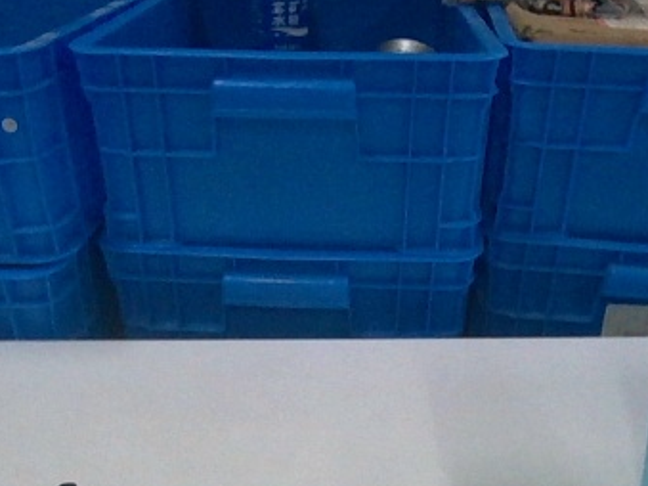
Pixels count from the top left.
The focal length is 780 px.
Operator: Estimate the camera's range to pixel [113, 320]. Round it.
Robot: 0.69 meters
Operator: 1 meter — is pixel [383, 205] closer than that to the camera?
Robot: Yep
